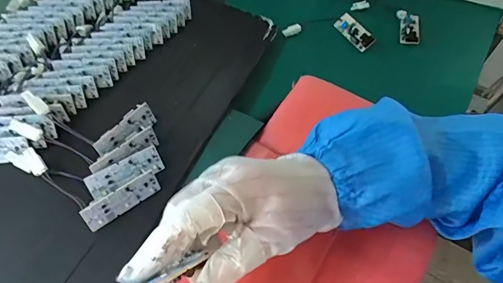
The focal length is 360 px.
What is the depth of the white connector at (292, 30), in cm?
50.2
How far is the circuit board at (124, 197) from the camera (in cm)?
30.4
